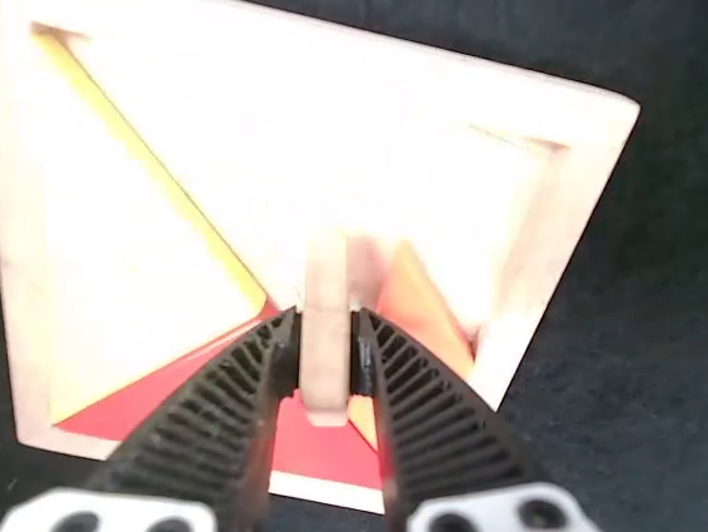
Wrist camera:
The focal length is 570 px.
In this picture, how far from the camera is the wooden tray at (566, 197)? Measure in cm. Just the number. 11.3
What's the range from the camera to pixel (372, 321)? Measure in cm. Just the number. 12.0
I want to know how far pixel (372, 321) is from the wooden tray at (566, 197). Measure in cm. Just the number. 4.7
